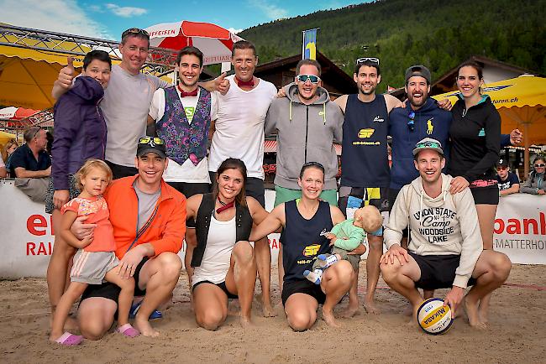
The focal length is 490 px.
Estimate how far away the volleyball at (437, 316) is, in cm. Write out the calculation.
Edges: (435, 297), (435, 335)
Actual size ~ 28.9 cm
Apparent size = 335 - 297 = 38 px
Depth = focal length * actual size / apparent size = 490 * 28.9 / 38 = 372.7 cm
